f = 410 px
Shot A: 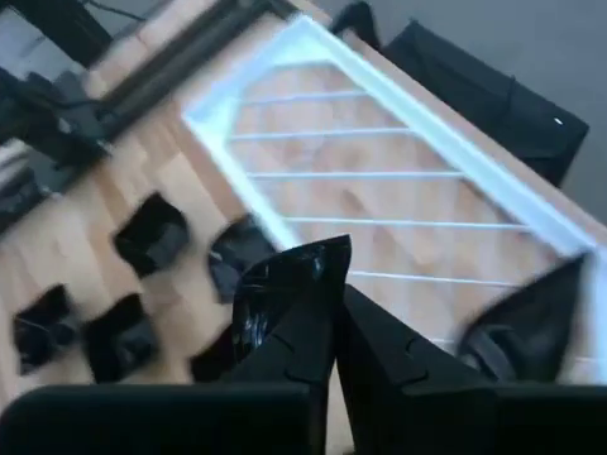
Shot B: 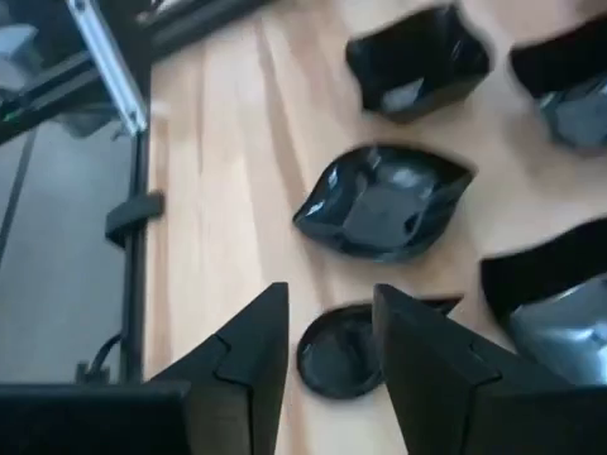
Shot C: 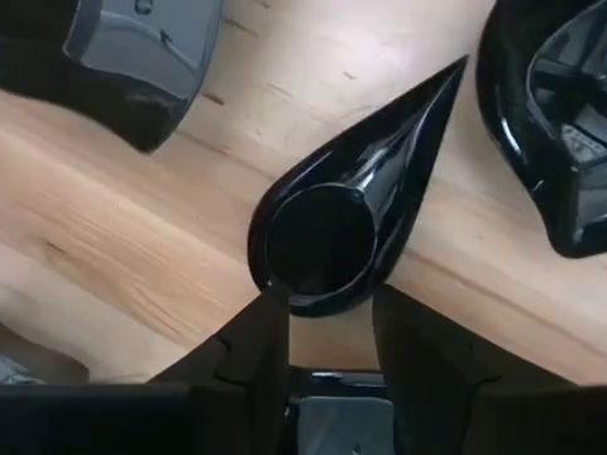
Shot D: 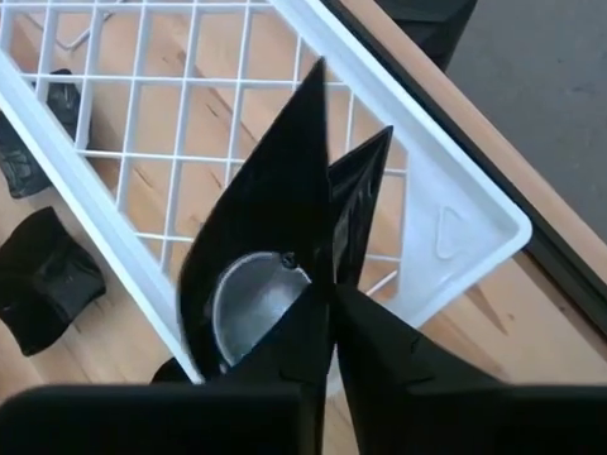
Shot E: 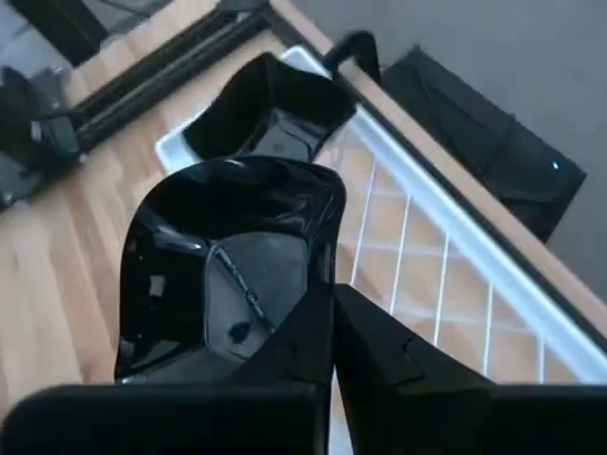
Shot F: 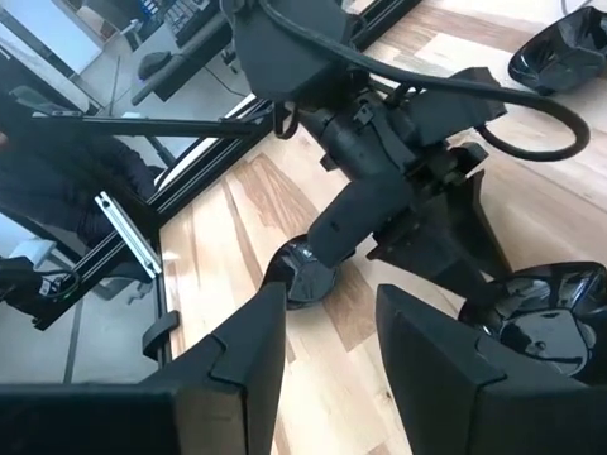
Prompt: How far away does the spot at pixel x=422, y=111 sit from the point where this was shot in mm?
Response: 252

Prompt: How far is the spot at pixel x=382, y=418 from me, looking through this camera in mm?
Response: 295

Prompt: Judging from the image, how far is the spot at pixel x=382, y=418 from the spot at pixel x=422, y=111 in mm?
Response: 211

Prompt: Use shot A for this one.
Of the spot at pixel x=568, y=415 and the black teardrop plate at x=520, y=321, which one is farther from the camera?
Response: black teardrop plate at x=520, y=321

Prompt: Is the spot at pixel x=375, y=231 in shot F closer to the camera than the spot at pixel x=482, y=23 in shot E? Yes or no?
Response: yes

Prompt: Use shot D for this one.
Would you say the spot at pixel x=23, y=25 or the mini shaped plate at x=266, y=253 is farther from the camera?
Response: spot at pixel x=23, y=25

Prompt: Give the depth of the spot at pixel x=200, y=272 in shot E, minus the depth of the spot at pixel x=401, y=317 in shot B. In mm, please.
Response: 42

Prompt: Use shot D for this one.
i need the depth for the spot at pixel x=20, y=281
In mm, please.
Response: 333

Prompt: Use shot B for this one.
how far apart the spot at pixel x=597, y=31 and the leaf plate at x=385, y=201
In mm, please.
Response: 156

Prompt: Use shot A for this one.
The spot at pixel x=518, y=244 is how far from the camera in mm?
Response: 237

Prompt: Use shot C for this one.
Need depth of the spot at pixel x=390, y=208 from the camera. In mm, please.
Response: 124

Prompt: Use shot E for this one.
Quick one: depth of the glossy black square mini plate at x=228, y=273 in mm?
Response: 126

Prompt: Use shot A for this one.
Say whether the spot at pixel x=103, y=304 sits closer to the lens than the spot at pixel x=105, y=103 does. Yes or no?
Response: yes

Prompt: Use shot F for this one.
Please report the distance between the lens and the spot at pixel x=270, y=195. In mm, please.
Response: 533

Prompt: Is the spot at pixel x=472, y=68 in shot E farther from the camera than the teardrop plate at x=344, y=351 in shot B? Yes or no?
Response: yes

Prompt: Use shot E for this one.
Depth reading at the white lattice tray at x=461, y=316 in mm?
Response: 213

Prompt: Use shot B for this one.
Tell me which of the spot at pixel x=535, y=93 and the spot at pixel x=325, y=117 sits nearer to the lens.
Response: spot at pixel x=535, y=93

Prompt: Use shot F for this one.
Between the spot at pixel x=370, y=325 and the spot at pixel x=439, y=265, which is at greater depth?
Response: spot at pixel x=370, y=325

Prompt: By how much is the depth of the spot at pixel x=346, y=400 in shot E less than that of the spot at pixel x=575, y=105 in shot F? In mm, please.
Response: 252

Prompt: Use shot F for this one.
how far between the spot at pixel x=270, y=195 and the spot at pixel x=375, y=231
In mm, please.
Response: 282

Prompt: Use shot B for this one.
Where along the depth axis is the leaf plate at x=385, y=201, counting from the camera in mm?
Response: 262

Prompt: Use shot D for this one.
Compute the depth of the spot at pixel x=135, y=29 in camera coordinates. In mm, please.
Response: 349

